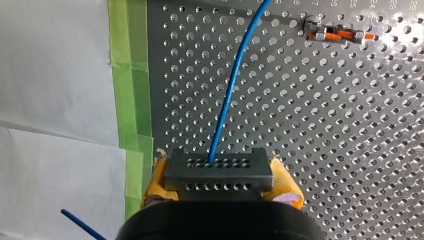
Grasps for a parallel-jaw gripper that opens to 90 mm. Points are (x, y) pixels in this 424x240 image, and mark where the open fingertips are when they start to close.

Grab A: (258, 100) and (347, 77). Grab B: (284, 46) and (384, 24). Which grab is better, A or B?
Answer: B

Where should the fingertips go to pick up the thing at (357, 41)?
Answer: [[326, 56], [338, 10]]

